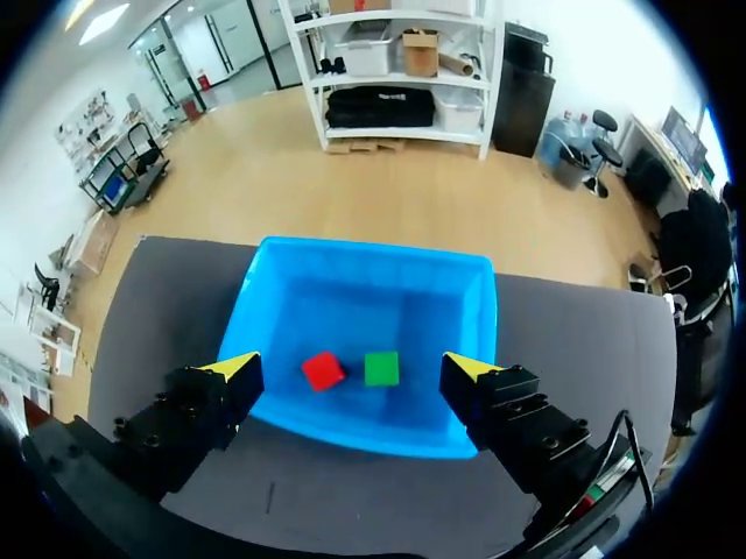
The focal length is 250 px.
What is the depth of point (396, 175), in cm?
138.8
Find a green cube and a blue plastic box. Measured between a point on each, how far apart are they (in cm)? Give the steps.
Green cube: at (381, 366), depth ~ 20.7 cm
Blue plastic box: at (347, 299), depth ~ 27.3 cm
Offset in the image plane ~ 6.2 cm
Depth offset = 27.3 - 20.7 = 6.6 cm
Distance = sqrt(offset in the image plane**2 + depth offset**2) = sqrt(6.2**2 + 6.6**2) = 9.1 cm
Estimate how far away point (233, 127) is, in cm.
213.3
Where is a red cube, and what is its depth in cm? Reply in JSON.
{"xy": [322, 369], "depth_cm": 21.1}
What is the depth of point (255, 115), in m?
2.161
